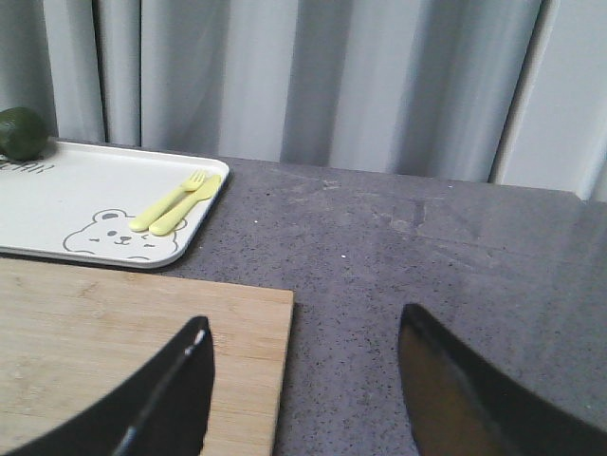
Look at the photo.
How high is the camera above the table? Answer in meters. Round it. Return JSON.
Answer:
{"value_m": 0.28}
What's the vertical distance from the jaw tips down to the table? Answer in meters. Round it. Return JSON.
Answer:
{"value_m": 0.19}
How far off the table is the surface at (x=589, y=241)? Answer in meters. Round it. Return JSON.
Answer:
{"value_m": 0.00}
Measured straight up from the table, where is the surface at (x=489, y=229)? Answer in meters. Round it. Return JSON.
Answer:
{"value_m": 0.00}
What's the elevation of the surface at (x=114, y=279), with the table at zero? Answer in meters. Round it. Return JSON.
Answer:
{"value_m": 0.02}
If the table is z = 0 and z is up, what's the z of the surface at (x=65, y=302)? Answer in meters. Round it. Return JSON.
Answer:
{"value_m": 0.02}
